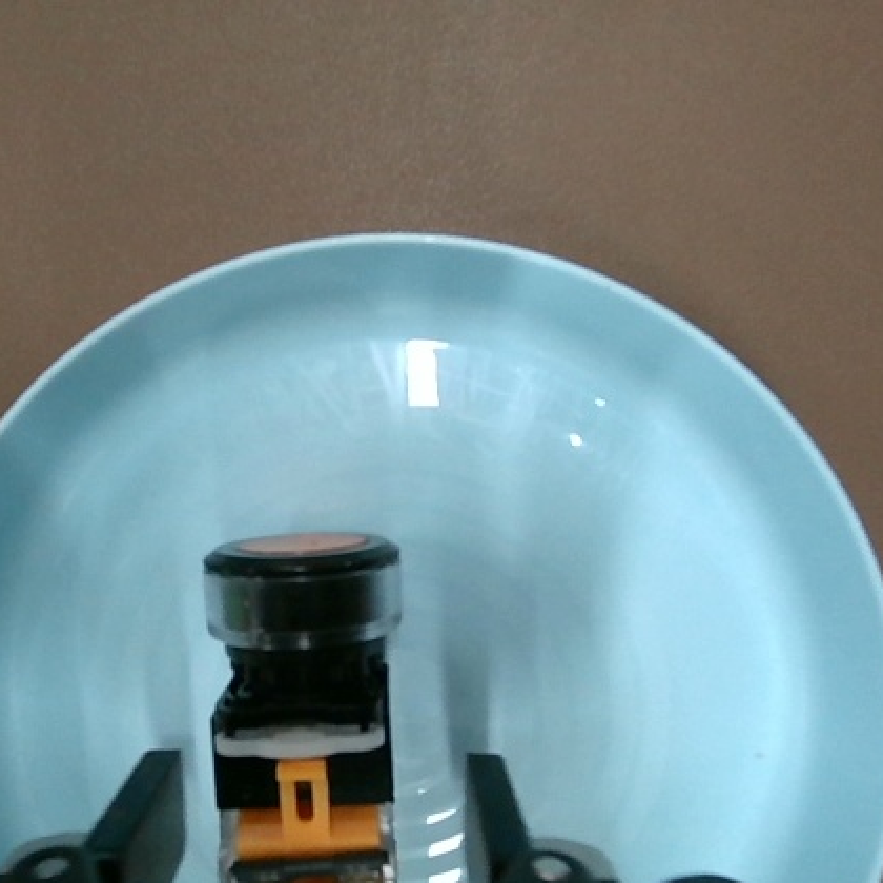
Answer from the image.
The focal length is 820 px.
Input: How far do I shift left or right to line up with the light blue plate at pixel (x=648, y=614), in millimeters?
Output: 66 to the right
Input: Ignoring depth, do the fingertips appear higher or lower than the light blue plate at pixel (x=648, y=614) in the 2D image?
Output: lower
